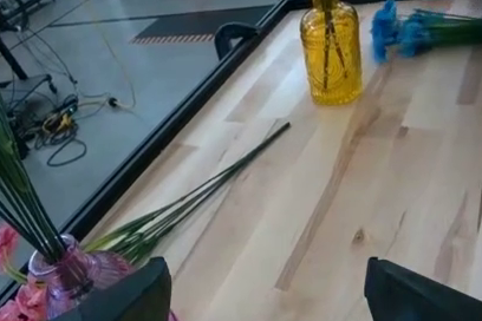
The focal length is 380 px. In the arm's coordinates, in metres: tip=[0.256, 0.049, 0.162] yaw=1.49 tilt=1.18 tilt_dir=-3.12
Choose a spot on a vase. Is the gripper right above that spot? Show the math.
Vase: at (331, 19)
Where the gripper would land: below the image
Gap right in the image ≈ 0.081 m
Gap up in the image ≈ 0.368 m
Image right, in the arm's axes = (cos(yaw), sin(yaw)) = (cos(1.49), sin(1.49)) = (0.081, 0.997)
Image up, in the arm's axes = (-sin(yaw), cos(yaw)) = (-0.997, 0.081)
Move = gap right × image right + gap up × image up = 0.081 × (0.081, 0.997) + 0.368 × (-0.997, 0.081) = (-0.360, 0.111) m
New position = tip + move = (0.256, 0.049) + (-0.360, 0.111) = (-0.104, 0.160) m
Distance to move = √((-0.360)² + 0.111²) = 0.377 m
Lined up (within 0.02 m)? 0.377 ≥ 0.02, so no
